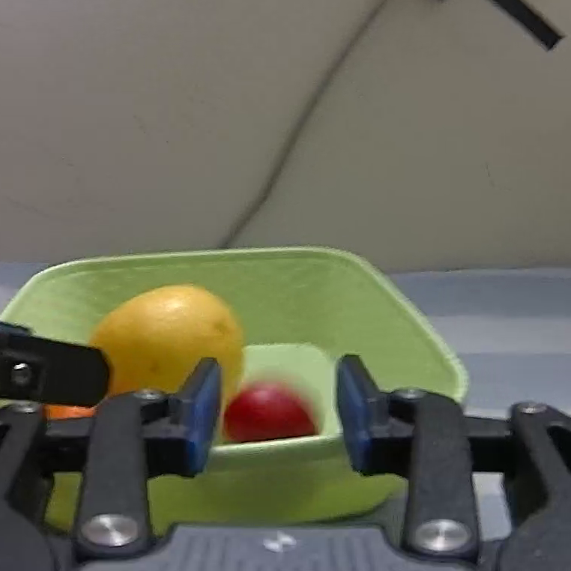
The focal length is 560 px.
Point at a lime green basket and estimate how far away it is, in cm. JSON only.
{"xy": [308, 306], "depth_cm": 30.1}
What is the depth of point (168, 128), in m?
0.422
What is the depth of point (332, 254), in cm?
29.7
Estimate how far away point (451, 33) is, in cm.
37.9
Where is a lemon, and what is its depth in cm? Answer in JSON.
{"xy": [153, 340], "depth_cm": 19.3}
